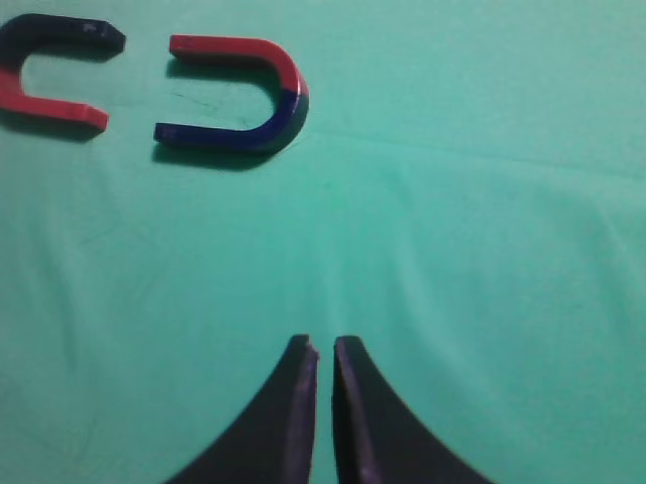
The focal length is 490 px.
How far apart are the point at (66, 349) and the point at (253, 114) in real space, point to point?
Roughly 18.3 cm.
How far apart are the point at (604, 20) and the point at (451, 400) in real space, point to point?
Roughly 26.5 cm.
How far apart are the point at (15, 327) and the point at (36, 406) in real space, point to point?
Roughly 5.1 cm.
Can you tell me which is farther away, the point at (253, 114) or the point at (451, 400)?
The point at (253, 114).
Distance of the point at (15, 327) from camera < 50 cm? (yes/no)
Yes.
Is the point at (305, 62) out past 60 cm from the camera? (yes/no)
No.
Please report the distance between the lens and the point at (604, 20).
Roughly 27.5 cm.
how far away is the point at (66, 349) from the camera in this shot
Roughly 30.3 cm.
